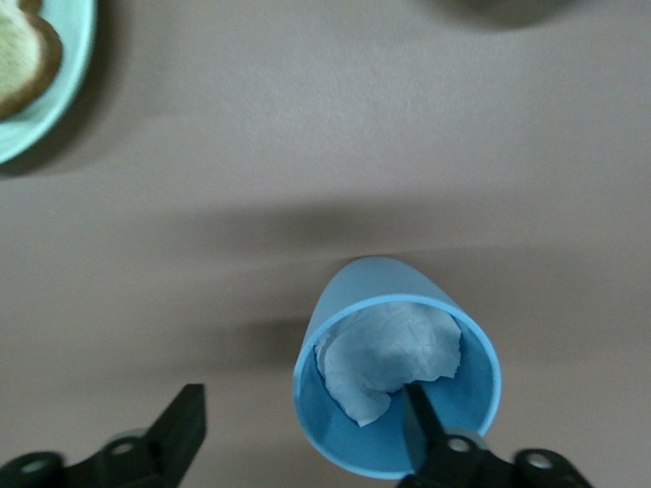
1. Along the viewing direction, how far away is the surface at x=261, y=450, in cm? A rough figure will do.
About 28 cm from the camera.
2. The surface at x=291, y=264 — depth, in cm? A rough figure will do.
25 cm.
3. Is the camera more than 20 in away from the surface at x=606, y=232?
no
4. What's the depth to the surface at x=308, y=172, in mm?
About 233 mm.
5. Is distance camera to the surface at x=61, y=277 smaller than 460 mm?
yes
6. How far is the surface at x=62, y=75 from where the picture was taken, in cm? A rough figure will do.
The surface at x=62, y=75 sits about 21 cm away.
